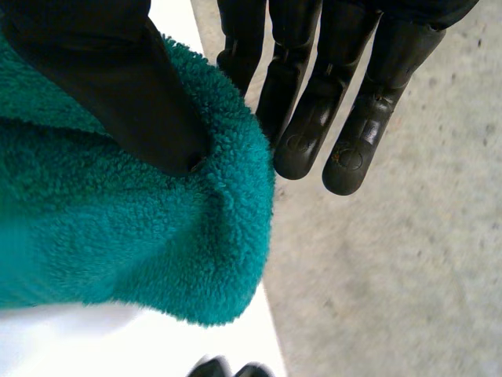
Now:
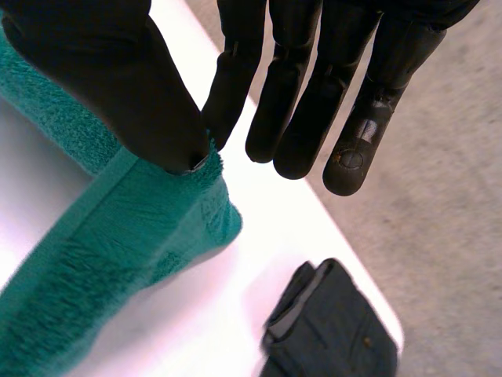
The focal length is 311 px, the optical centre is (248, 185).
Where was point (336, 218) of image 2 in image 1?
[266, 279]
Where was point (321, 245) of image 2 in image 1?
[242, 318]
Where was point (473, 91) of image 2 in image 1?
[485, 181]
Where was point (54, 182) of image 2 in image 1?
out of view
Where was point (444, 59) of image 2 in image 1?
[465, 130]
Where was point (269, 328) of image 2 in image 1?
out of view
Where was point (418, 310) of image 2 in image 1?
out of view
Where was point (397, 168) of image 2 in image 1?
[365, 242]
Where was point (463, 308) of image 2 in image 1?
out of view
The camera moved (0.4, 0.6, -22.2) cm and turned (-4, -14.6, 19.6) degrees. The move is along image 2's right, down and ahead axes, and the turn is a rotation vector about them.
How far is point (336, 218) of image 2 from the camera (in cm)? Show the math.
In image 1: (266, 279)
Lens distortion: small
With the camera's turn undone = (266, 279) rotated by (4, 14.6, -19.6) degrees = (375, 235)
Shift in x = 375 - 336 = 39 px
Pixels from centre = 375 - 248 = 127 px
Depth = (focal length * move right - pixels from centre * move ahead) / shift = (311 * 0.4 - 127 * (-22.2)) / 39 = (124.4 - (-2819.4)) / 39 = 2943.8 / 39 = 75.5 cm
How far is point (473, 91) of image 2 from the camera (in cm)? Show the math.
In image 1: (485, 181)
Lens distortion: small
With the camera's turn undone = (485, 181) rotated by (4, 14.6, -19.6) degrees = (622, 36)
Shift in x = 622 - 473 = 149 px
Pixels from centre = 622 - 248 = 374 px
Depth = (focal length * move right - pixels from centre * move ahead) / shift = (311 * 0.4 - 374 * (-22.2)) / 149 = (124.4 - (-8302.8)) / 149 = 8427.2 / 149 = 56.6 cm
